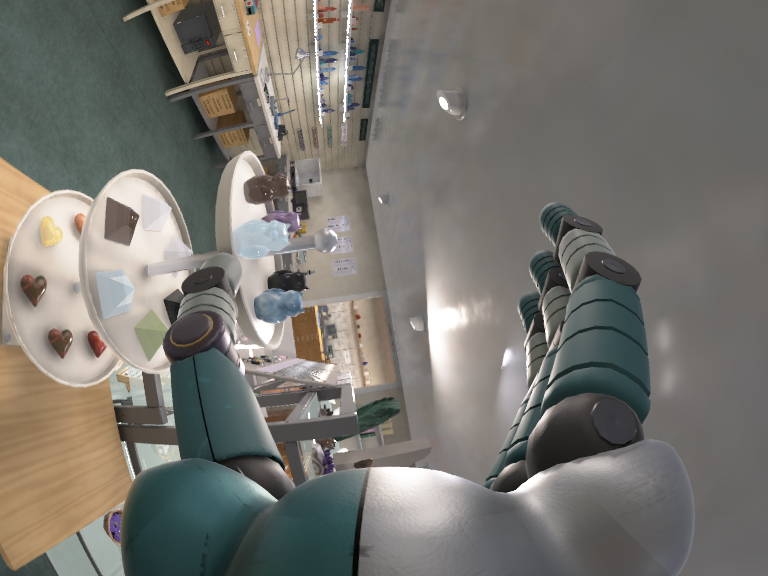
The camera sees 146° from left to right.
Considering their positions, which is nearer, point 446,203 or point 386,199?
point 446,203

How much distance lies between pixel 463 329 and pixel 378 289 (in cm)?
274.4

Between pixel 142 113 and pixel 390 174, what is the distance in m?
2.514

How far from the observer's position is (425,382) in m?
2.864

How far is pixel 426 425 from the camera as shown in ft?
9.941

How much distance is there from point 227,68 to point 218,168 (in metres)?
1.364

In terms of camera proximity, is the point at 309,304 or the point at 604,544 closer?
the point at 604,544

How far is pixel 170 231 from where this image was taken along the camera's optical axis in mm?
353

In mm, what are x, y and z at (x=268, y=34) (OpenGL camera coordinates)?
(-1101, 2416, -1993)

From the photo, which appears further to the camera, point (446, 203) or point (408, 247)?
point (408, 247)

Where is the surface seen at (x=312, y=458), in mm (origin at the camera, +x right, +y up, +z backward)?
(-143, -342, -525)

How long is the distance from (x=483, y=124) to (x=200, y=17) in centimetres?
234.5

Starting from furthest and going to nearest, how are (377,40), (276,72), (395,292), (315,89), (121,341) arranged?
(395,292), (315,89), (276,72), (377,40), (121,341)

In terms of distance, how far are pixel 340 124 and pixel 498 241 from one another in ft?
10.894

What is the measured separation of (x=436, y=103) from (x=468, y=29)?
589 millimetres

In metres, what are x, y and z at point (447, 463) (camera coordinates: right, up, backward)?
(0.578, -1.599, -2.376)

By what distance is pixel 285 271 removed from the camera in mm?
362

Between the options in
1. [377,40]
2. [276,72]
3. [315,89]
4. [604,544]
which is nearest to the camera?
[604,544]

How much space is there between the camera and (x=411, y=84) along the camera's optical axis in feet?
6.325

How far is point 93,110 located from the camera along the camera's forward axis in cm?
93.9

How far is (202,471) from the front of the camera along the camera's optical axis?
4.9cm

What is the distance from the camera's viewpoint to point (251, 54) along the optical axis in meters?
1.699

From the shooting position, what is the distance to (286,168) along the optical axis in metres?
3.984
